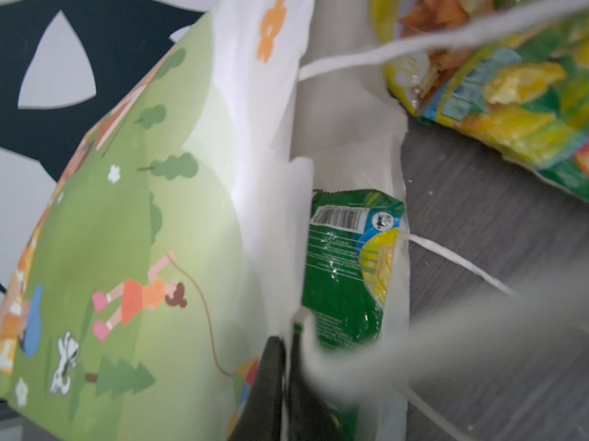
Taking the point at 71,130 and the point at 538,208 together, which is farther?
the point at 71,130

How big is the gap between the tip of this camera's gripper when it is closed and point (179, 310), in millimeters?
55

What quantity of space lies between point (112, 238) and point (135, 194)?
2.6 cm

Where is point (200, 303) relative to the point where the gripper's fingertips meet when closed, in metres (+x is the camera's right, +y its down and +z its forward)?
(-0.040, -0.011, 0.020)

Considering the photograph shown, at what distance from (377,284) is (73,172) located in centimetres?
20.1

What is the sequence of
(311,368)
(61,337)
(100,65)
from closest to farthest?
(311,368) < (61,337) < (100,65)

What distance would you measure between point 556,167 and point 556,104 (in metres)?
0.024

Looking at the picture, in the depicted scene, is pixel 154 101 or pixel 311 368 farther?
pixel 154 101

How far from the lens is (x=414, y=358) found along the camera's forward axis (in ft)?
0.450

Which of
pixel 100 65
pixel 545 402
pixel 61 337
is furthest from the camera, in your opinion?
pixel 100 65

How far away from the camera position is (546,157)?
10.7 centimetres

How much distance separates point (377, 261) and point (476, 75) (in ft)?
0.326

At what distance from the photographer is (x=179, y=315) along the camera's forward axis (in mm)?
116

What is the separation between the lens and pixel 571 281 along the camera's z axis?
112 millimetres

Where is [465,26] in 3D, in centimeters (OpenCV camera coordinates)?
(9.8, -10.5, 14.2)

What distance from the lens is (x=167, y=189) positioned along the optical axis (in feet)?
0.400

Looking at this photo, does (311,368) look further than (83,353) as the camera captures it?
No

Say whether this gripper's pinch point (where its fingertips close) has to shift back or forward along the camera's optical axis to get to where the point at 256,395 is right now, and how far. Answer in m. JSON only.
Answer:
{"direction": "back", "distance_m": 0.028}

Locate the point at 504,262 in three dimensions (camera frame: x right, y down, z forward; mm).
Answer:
(102, 19, 126)

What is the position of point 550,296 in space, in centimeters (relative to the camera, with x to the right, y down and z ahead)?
(11.2, 3.1, 11.5)

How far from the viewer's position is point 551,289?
11.5 centimetres

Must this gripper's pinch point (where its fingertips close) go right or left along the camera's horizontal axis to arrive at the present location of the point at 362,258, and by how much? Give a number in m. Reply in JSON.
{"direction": "right", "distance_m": 0.044}

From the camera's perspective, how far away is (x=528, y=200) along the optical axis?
126mm

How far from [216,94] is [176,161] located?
37mm

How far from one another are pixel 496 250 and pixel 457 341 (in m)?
0.047

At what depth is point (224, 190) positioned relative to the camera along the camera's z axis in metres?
0.117

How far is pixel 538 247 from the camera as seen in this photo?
120mm
